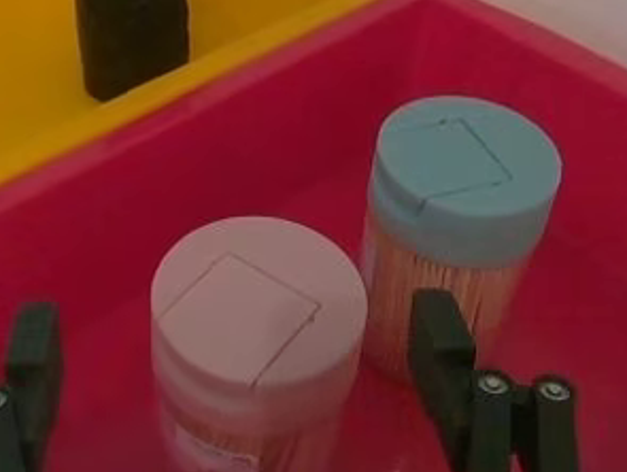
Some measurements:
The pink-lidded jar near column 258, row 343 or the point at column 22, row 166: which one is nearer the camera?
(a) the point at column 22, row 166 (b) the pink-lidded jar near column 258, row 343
(b) the pink-lidded jar near column 258, row 343
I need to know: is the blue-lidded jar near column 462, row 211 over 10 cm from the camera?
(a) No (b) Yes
(b) Yes
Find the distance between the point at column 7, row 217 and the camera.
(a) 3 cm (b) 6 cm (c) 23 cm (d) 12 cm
(c) 23 cm
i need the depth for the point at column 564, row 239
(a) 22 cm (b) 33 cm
(b) 33 cm
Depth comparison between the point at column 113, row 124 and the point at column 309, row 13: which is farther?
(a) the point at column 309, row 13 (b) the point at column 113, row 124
(a) the point at column 309, row 13
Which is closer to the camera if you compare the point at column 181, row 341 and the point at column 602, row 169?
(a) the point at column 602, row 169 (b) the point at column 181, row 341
(b) the point at column 181, row 341
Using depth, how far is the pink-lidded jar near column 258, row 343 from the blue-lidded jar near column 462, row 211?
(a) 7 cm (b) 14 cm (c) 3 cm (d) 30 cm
(a) 7 cm
